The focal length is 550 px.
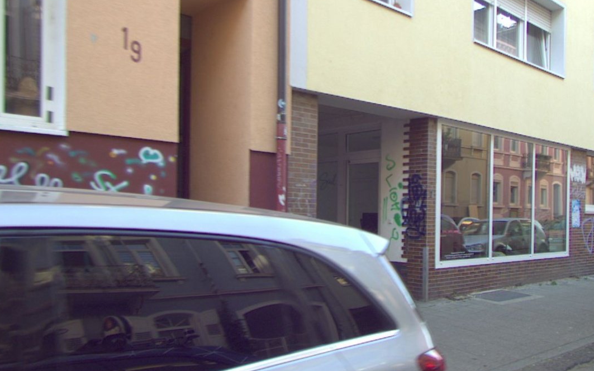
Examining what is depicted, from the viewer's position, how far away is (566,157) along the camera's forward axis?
1223cm

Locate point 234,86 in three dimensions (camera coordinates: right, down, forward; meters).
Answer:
(-0.72, -1.10, 6.51)

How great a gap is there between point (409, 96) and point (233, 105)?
113 inches

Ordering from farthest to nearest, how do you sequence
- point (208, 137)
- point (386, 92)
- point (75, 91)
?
point (386, 92) → point (208, 137) → point (75, 91)

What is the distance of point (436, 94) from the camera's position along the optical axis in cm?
857

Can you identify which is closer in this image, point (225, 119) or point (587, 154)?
point (225, 119)

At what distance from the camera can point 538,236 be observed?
12.7 m

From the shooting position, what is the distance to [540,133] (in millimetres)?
10818

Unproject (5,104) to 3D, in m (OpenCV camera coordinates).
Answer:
(-2.55, -0.68, 4.89)

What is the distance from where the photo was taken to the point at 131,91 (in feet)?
17.6

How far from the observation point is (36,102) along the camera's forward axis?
518cm

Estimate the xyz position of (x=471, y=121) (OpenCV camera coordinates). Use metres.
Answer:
(2.95, -1.04, 9.44)

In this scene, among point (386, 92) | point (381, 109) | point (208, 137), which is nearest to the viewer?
point (208, 137)

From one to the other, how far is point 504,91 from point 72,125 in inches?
301

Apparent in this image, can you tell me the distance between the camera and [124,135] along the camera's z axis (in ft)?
17.3

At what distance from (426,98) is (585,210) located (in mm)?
6446

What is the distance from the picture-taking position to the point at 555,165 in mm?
12474

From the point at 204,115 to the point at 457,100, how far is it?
4209 millimetres

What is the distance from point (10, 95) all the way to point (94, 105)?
75 centimetres

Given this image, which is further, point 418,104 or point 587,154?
point 587,154

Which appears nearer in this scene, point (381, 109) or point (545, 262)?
point (381, 109)

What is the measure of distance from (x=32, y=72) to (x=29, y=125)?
1.80ft

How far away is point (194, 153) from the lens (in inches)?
282
